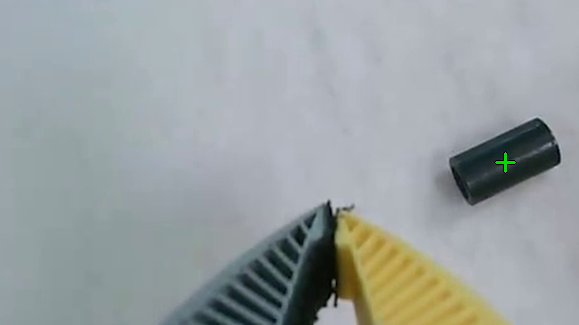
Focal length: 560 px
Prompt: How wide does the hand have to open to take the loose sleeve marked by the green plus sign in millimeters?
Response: 18 millimetres.

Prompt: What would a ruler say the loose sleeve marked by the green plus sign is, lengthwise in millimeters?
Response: 37 millimetres.

